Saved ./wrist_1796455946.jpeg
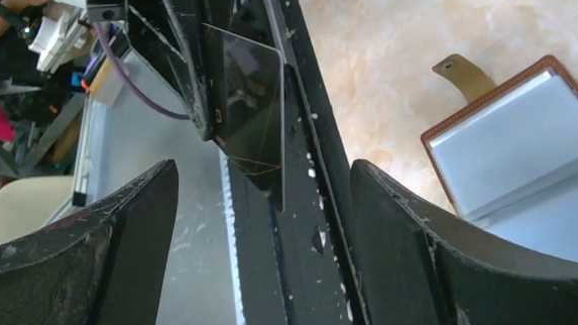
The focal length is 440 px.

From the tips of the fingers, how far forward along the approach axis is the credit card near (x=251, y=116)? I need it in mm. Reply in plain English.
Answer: Around 26mm to go.
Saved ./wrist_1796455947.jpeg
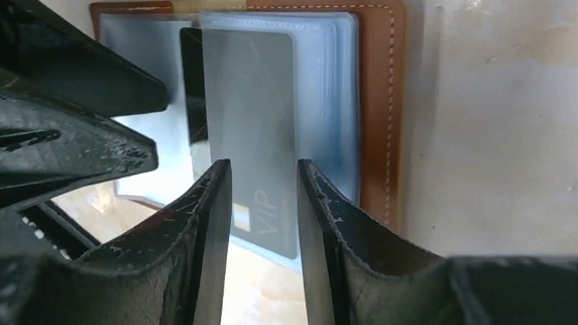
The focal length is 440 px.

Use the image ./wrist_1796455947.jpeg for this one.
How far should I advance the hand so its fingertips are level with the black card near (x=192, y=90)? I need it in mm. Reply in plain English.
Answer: About 41mm along the axis.
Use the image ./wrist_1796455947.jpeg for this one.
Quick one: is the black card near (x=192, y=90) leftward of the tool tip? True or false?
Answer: true
